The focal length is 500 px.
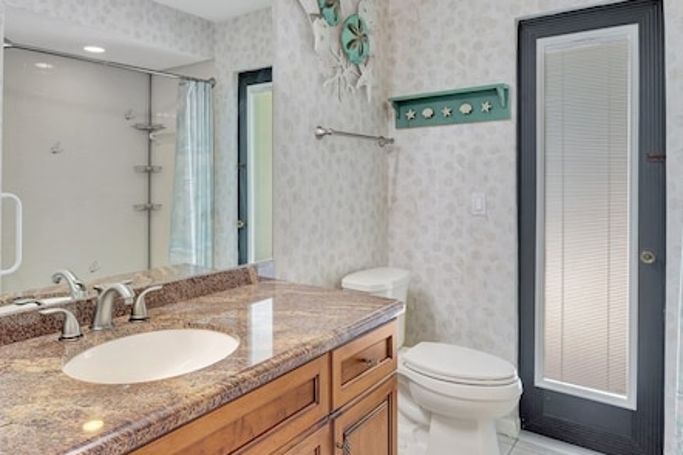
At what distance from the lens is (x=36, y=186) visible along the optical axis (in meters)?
1.19

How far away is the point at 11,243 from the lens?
116cm

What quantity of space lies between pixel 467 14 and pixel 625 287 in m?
1.45

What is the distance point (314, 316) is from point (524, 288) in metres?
1.47

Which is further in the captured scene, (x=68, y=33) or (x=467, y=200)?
(x=467, y=200)

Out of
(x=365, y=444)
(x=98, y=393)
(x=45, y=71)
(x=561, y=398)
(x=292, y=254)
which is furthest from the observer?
(x=561, y=398)

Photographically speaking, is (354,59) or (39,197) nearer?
(39,197)

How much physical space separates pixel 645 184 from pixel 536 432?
1240mm

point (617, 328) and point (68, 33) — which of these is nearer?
point (68, 33)

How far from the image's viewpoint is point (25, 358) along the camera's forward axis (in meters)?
1.01

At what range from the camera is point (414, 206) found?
2728 mm

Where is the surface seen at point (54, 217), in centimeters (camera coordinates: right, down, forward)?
(-75, -3, 124)

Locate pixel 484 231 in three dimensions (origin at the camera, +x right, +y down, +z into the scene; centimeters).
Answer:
(69, 1, 255)

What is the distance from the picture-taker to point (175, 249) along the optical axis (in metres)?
1.59

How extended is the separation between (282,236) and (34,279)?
39.3 inches

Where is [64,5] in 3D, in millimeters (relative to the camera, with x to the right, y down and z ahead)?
(-749, -599, 1236)

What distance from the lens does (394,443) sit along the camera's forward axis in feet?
5.39

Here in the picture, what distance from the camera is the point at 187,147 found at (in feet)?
5.32

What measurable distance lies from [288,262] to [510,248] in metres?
1.10

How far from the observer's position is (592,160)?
2.34 m

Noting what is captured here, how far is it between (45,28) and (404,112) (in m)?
1.88

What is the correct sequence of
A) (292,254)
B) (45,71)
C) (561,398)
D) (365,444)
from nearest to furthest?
(45,71) → (365,444) → (292,254) → (561,398)

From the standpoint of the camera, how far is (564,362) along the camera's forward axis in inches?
97.8
